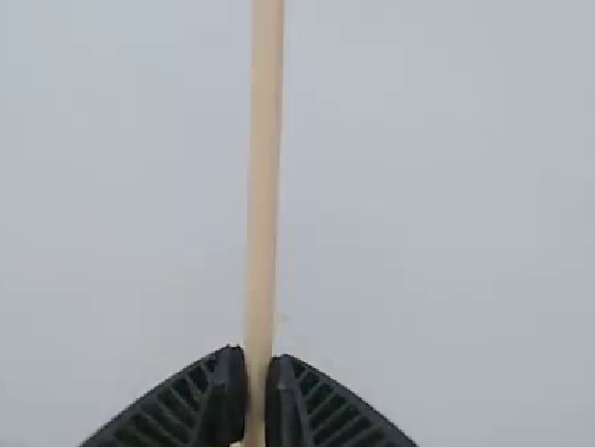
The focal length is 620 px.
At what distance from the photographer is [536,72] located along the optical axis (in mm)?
356

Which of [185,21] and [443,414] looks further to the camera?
[443,414]

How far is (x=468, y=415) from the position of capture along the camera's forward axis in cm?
41.1

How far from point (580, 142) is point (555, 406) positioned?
176 mm

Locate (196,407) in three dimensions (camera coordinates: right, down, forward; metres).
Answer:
(-0.018, 0.032, 0.108)

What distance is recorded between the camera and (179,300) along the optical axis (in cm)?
37.0

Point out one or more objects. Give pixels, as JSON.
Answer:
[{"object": "chopstick", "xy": [262, 121]}]

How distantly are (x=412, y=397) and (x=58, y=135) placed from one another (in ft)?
0.871

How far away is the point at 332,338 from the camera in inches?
15.17

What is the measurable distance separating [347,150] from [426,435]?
20.0 centimetres

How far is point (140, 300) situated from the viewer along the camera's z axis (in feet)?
1.206

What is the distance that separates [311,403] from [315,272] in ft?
0.867

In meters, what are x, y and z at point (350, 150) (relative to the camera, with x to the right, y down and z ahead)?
(0.030, -0.041, 0.356)

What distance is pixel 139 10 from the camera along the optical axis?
0.329 metres

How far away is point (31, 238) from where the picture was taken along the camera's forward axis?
352 millimetres

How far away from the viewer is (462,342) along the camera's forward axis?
0.394m

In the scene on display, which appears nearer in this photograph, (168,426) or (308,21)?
(168,426)

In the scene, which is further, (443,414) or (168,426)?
(443,414)
